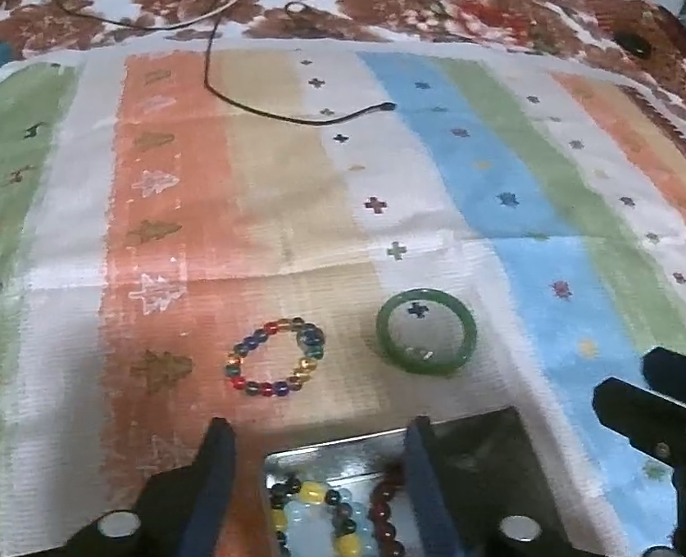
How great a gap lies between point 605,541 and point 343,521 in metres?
0.176

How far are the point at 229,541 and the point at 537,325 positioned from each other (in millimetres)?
280

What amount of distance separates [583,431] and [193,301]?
0.296 metres

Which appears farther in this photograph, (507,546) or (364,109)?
(364,109)

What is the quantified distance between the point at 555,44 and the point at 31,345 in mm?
966

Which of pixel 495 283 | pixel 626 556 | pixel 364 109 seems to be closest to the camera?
pixel 626 556

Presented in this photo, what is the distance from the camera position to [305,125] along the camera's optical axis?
517 mm

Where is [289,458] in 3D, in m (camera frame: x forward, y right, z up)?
(0.231, -0.025, -0.086)

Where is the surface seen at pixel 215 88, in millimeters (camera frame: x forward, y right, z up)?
(545, -146, 224)

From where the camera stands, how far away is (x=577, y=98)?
71.1 centimetres

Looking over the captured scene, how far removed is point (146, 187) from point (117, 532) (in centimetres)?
39.5

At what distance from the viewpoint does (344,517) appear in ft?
0.857

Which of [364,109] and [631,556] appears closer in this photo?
[631,556]

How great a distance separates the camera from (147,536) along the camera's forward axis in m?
0.073

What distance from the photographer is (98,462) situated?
255 mm

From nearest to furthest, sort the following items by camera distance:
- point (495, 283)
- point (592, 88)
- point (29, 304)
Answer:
point (29, 304) → point (495, 283) → point (592, 88)

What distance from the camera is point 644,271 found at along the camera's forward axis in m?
0.457

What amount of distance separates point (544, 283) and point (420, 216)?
12.5 cm

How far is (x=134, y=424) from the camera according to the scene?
27.6cm

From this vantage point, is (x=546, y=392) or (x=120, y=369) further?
(x=546, y=392)

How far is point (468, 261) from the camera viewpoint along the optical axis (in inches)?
16.27

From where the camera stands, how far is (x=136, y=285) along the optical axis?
1.144ft

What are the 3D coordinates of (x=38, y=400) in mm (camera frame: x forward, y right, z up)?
(275, -195, -76)
